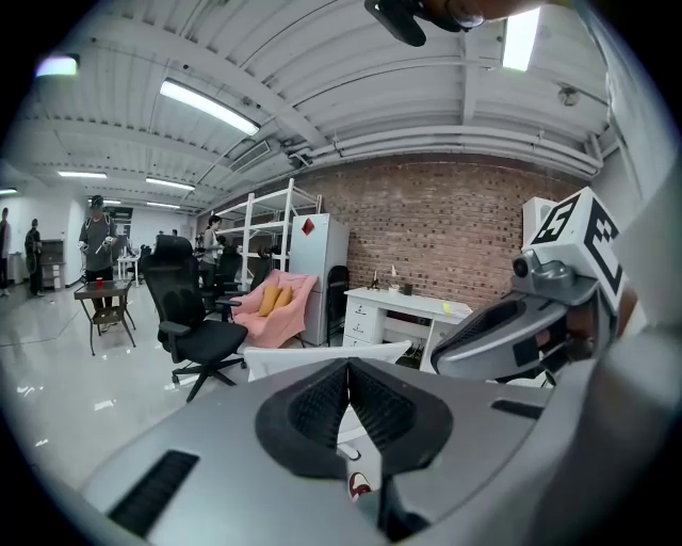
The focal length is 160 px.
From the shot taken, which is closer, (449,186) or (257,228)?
(449,186)

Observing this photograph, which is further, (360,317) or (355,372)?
(360,317)

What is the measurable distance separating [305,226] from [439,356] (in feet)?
5.953

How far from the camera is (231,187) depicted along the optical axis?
3834 millimetres

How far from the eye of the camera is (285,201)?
7.331 ft

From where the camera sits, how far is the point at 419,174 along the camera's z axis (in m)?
1.700

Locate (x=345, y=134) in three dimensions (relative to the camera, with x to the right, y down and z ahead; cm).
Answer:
(1.7, -205.4, 192.9)

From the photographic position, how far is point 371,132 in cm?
181.7

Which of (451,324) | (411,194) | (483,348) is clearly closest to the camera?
(483,348)

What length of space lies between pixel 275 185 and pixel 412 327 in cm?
351.9

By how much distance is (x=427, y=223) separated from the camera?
1.705 meters

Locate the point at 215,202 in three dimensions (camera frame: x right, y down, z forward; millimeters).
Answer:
(-4483, -2529, 4450)

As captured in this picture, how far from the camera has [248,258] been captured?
2.615 m

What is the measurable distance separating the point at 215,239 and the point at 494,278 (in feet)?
13.131

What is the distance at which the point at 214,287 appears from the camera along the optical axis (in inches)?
83.06

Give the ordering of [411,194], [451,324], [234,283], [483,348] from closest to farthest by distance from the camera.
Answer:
[483,348] < [451,324] < [411,194] < [234,283]

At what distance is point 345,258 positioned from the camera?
2.111m

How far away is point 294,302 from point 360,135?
2427 mm

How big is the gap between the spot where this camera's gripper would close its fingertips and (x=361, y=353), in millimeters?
300

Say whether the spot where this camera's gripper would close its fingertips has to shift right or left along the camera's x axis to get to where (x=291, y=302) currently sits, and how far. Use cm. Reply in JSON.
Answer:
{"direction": "left", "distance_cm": 50.1}

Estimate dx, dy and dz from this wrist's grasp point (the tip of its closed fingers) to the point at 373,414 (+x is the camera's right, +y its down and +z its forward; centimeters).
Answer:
(0.9, 2.8, -3.5)

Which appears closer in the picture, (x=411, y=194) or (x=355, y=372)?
(x=355, y=372)

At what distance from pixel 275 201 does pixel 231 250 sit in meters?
1.115

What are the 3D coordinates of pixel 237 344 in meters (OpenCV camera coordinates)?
(-0.759, 0.499, 0.963)

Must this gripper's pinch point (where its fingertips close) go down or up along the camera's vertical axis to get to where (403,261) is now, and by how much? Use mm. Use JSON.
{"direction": "up", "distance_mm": 207}

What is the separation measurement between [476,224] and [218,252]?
12.523ft

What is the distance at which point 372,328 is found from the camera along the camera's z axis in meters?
1.508
